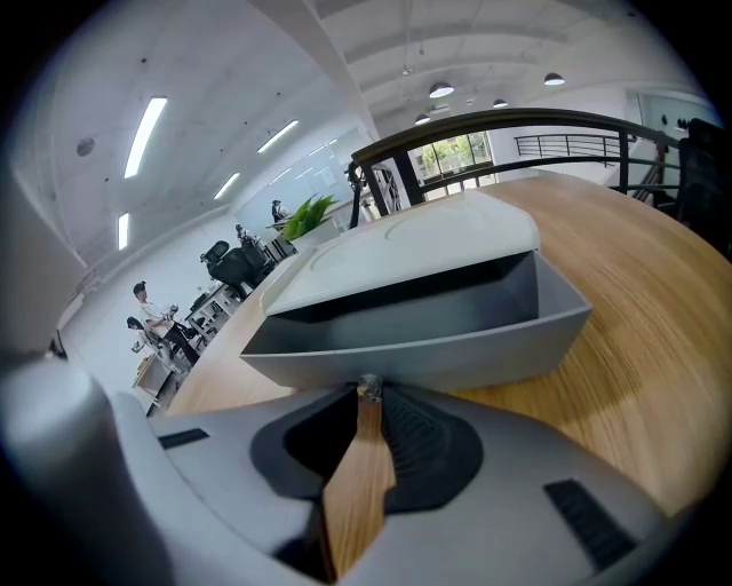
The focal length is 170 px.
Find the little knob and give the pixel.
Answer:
[367, 387]

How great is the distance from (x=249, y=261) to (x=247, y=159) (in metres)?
4.025

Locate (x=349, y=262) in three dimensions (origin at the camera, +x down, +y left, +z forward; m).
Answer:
(-0.033, 0.017, 0.159)

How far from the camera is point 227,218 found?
4.451m

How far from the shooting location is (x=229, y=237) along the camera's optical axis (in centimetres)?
456.8

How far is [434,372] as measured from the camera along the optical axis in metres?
0.110

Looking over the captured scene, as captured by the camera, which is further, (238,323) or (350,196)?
(350,196)

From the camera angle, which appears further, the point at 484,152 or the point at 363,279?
the point at 484,152

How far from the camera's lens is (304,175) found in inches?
157.09

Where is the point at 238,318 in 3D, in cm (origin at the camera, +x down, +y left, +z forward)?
(6.1, 38.6, 44.5)

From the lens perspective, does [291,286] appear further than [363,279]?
Yes

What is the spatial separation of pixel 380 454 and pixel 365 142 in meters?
5.297

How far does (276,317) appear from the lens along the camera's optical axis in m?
0.171

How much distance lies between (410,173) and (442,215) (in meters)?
0.633

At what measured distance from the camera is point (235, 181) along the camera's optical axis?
3764mm

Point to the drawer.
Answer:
(423, 342)

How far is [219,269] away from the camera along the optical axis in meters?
1.631

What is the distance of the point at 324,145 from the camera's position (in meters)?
3.527

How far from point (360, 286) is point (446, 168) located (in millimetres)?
5253
